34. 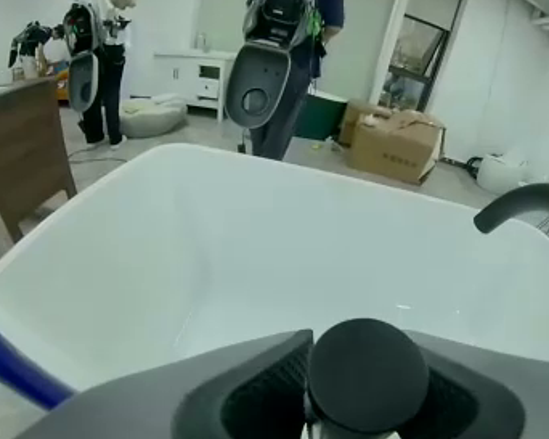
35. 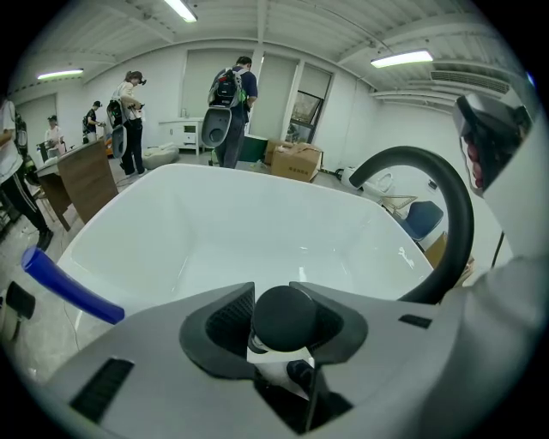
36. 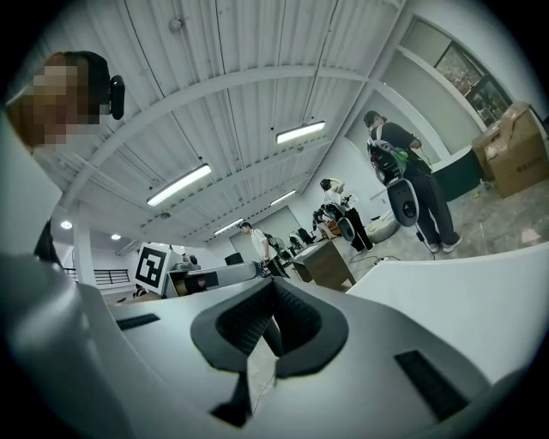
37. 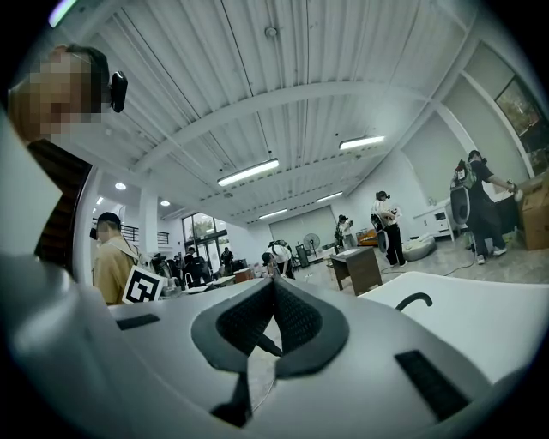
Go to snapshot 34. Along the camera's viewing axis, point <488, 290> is twenty-eight inches out.
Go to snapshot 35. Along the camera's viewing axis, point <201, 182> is twenty-six inches out.
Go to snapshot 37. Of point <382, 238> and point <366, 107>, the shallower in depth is point <366, 107>.
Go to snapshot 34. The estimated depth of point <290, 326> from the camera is thirty-two inches.
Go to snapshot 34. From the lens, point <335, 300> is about thirty-five inches away.
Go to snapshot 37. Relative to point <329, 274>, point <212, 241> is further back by sixty-eight inches.
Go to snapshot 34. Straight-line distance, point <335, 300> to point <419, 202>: nineteen inches.
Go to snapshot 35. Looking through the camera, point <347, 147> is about one hundred sixteen inches away.
